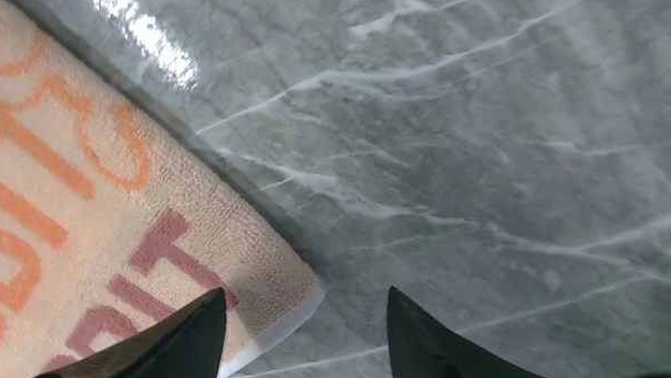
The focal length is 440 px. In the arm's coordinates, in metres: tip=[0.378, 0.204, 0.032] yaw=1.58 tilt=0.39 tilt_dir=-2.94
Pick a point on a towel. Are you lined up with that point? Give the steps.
Towel: at (92, 226)
Spot straight below the gripper: (306, 289)
Error right in the picture ≈ -0.074 m
Error up in the picture ≈ 0.020 m
Picture right, in the arm's axes = (cos(yaw), sin(yaw)) = (cos(1.58), sin(1.58)) = (-0.009, 1.000)
Picture up, in the arm's axes = (-sin(yaw), cos(yaw)) = (-1.000, -0.009)
Move = error right * picture right + error up * picture up = -0.074 * (-0.009, 1.000) + 0.020 * (-1.000, -0.009) = (-0.019, -0.074) m
Target = tip + move = (0.378, 0.204) + (-0.019, -0.074) = (0.359, 0.130) m
Distance to move = sqrt((-0.019)^2 + (-0.074)^2) = 0.076 m
Lined up (within 0.02 m)? 0.076 >= 0.02, so no
